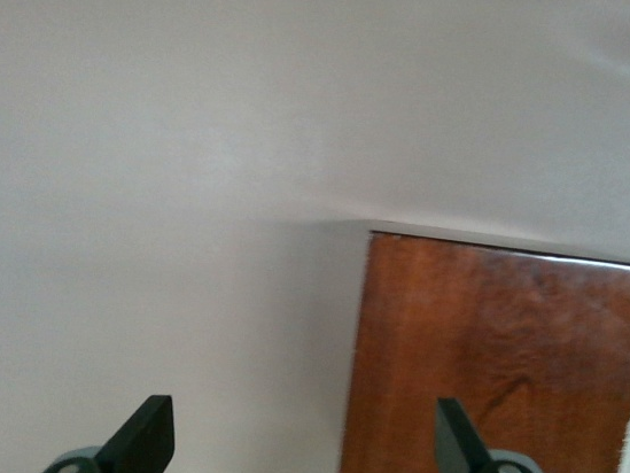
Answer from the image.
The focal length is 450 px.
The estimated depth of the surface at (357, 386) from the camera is 416 millimeters.
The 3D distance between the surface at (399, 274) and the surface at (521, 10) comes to 406 millimeters.
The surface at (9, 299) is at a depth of 698 millimeters.
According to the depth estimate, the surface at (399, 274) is 402 millimeters from the camera.
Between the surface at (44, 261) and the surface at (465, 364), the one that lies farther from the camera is the surface at (44, 261).
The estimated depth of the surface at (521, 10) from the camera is 564 millimeters.
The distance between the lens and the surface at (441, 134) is 589 millimeters.
